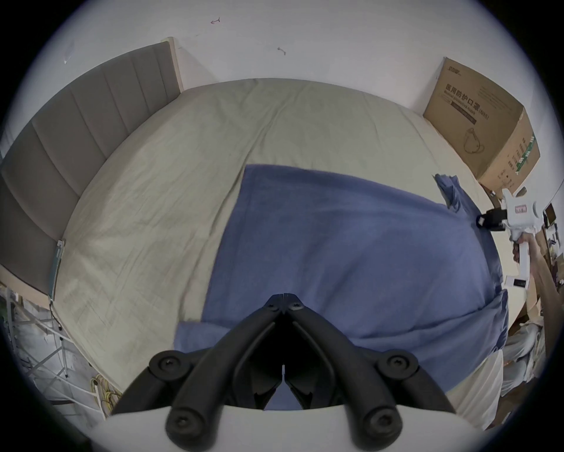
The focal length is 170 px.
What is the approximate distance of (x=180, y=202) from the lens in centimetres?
22.7

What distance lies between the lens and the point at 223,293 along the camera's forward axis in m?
0.167

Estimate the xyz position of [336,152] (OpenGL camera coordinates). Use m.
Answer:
(0.108, 0.148, -0.300)

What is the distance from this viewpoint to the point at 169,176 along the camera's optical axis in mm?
259

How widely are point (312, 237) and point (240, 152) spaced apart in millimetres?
208

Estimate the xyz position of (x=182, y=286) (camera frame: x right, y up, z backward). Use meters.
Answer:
(-0.118, -0.070, -0.167)

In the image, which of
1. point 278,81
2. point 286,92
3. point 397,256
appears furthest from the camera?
point 278,81

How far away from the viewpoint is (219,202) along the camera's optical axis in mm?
229

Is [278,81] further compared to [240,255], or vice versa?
[278,81]

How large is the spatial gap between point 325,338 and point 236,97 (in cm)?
67.3

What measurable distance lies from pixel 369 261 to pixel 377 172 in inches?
7.42

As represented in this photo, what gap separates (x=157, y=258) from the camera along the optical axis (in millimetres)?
182

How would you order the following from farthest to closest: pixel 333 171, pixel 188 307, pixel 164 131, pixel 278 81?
pixel 278 81, pixel 164 131, pixel 333 171, pixel 188 307

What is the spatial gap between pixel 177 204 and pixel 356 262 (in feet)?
0.881

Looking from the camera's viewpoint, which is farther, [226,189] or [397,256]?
[226,189]

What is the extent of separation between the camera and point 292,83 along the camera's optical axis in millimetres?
594

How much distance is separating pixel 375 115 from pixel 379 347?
2.143 feet

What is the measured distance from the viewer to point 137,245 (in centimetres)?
18.8

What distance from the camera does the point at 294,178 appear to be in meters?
0.254

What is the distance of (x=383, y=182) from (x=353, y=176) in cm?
6.4

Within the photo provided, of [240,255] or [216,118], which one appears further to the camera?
[216,118]

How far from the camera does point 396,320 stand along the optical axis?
0.150m

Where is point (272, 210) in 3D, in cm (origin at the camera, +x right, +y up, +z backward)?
(-1.3, 2.2, -22.3)
